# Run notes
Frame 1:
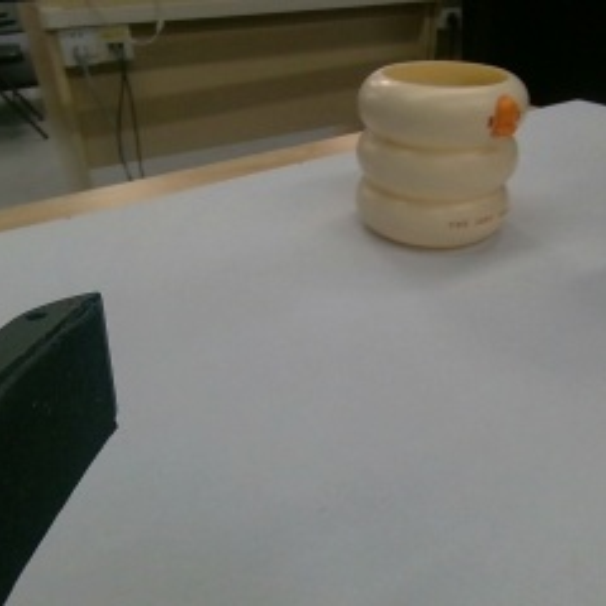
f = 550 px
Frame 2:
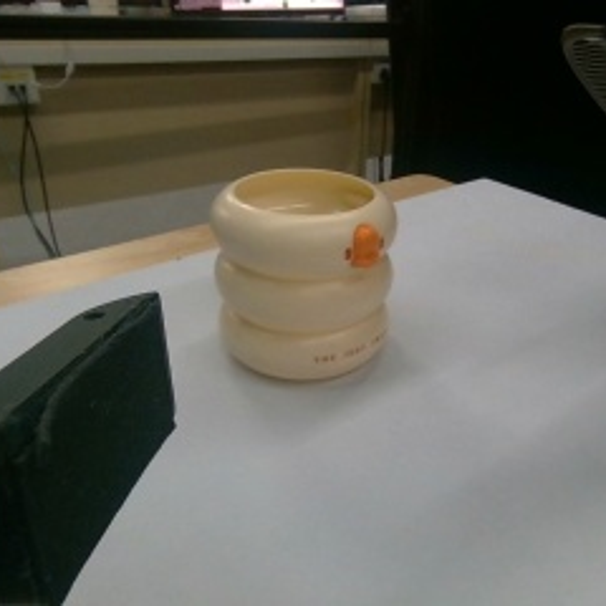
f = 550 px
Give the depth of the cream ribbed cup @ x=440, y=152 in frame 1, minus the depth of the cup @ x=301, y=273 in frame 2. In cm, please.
4.4 centimetres
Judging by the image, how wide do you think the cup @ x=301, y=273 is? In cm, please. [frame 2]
9.8 centimetres
